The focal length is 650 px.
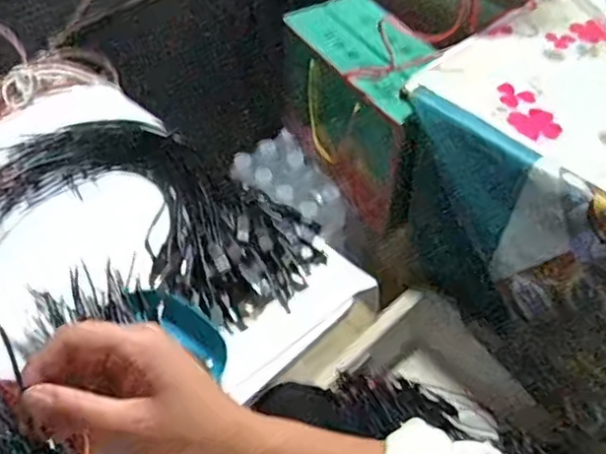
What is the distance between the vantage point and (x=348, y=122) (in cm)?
105.9

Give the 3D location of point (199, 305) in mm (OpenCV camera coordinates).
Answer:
(-100, 76, 623)

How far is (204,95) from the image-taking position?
1093 millimetres

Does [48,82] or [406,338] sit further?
[406,338]

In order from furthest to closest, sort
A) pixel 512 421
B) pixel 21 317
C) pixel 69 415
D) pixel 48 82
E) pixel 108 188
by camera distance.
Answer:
pixel 512 421 → pixel 48 82 → pixel 108 188 → pixel 21 317 → pixel 69 415

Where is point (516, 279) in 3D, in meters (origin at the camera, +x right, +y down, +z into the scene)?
(0.292, 0.071, 0.901)

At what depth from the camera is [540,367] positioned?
0.95m

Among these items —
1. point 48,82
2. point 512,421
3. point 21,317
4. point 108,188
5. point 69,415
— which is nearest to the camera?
point 69,415

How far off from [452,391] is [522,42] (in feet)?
1.84

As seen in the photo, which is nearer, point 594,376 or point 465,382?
point 594,376

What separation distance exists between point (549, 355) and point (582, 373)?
4.9 centimetres

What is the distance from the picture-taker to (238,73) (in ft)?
3.74

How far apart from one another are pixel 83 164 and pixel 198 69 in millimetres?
361

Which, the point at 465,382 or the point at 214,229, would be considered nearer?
the point at 214,229

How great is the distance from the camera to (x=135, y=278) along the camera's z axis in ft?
2.07

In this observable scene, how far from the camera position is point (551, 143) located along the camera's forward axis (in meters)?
0.81

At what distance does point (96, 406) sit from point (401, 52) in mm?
804

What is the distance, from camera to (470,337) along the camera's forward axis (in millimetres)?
1055

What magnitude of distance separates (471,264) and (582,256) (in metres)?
0.18

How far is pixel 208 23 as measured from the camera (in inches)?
41.50

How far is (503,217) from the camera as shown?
86.0 cm

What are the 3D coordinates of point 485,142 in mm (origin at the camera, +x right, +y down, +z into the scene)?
(225, -105, 816)

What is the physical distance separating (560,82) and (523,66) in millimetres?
52
